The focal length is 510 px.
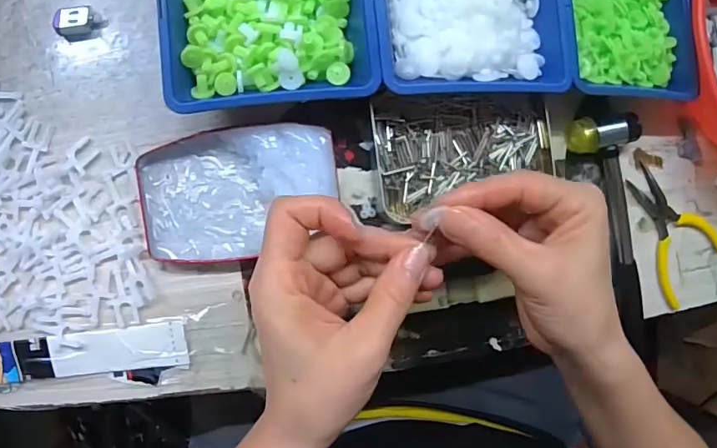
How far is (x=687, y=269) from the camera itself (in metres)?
0.372

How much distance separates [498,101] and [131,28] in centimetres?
24.9

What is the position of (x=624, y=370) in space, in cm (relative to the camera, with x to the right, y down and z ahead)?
(14.1, 7.3, 23.4)

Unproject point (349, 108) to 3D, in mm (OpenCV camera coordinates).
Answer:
(-5, -76, 328)

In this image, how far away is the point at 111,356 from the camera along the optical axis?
0.304 m

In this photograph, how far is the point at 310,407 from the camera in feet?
0.706

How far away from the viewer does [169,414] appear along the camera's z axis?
588 mm

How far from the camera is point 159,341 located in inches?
12.19

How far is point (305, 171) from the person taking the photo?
30.6 centimetres

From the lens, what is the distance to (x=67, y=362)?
0.300 meters

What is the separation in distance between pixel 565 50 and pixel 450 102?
0.084 meters

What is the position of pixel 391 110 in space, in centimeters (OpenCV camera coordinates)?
(2.1, -7.1, 31.5)

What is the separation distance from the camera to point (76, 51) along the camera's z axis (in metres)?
0.299

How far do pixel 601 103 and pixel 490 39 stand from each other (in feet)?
0.390

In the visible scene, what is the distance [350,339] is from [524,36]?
22.1cm

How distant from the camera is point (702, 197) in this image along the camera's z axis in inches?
14.47
